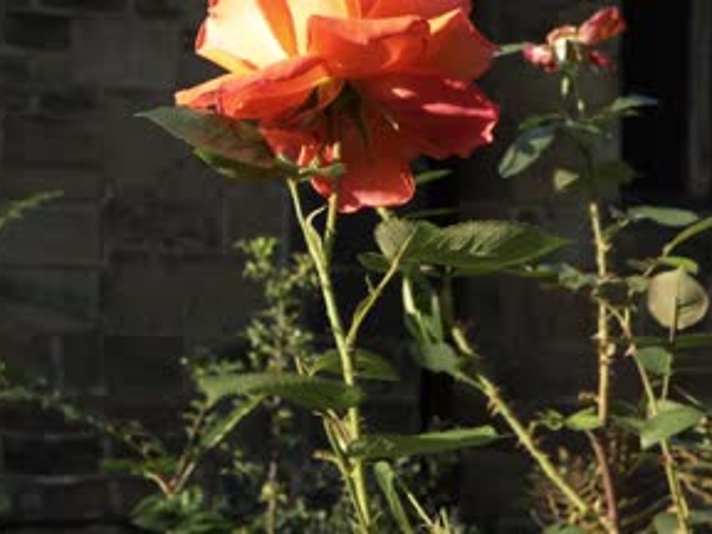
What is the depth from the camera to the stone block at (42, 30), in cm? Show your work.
Opposite edges: (3, 26), (71, 33)
Actual size across the view ~ 23.0 cm
Size in pixels = sqrt((71 - 3)**2 + (33 - 26)**2) = 68 px
Focal length ~ 2090 px
Depth = focal length * actual size / size in pixels = 2090 * 23.0 / 68 = 706.9 cm
